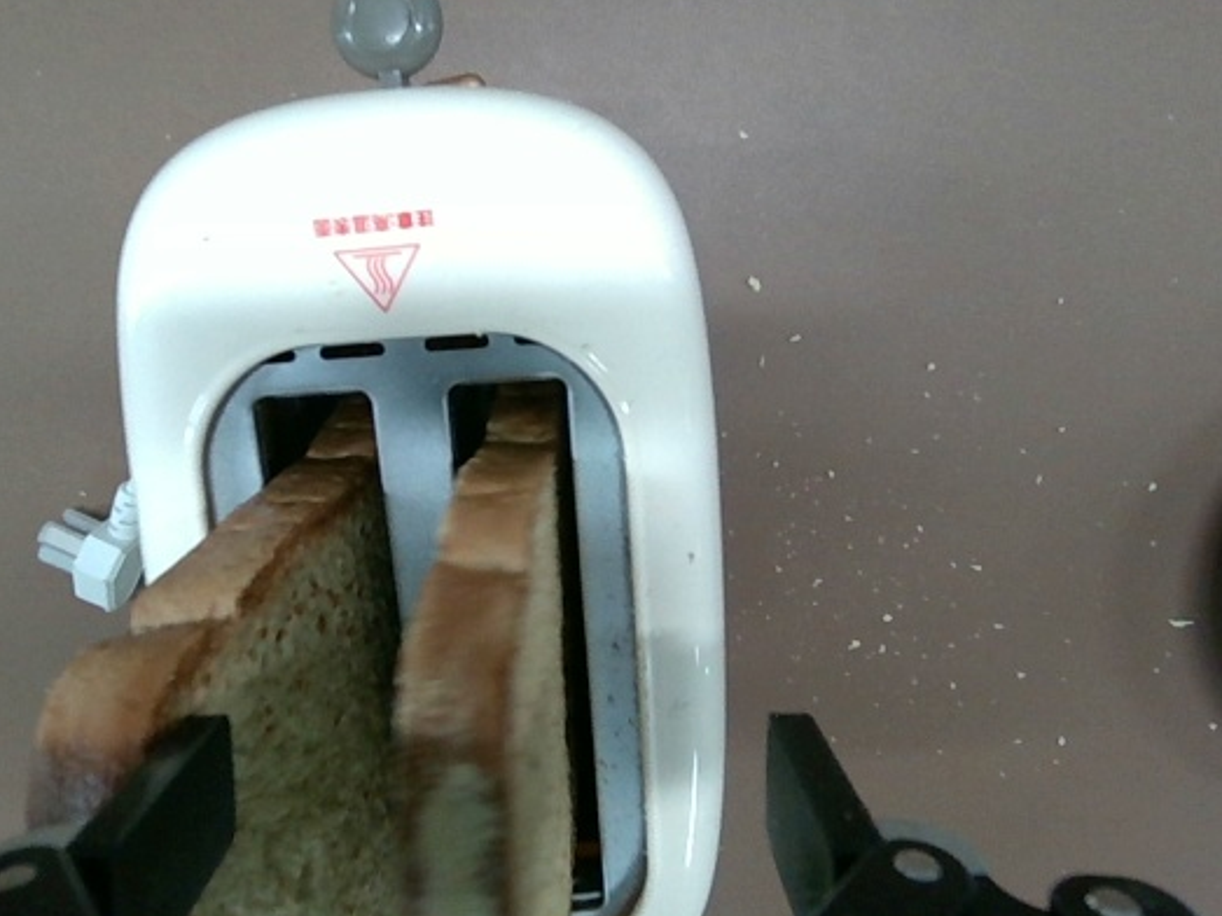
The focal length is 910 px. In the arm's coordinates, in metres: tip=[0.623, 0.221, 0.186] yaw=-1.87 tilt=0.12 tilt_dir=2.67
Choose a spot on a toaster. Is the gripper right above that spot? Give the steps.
Toaster: pixel (410, 197)
Spot straight below the gripper: (502, 733)
Offset right in the image ≈ -0.018 m
Offset up in the image ≈ 0.096 m
Image right, in the arm's axes = (cos(yaw), sin(yaw)) = (cos(-1.87), sin(-1.87)) = (-0.295, -0.956)
Image up, in the arm's axes = (-sin(yaw), cos(yaw)) = (0.956, -0.295)
Move = offset right × image right + offset up × image up = -0.018 × (-0.295, -0.956) + 0.096 × (0.956, -0.295) = (0.097, -0.011) m
New position = tip + move = (0.623, 0.221) + (0.097, -0.011) = (0.720, 0.210) m
Distance to move = √(0.097² + (-0.011)²) = 0.098 m
Lined up (within 0.02 m)? 0.098 ≥ 0.02, so no
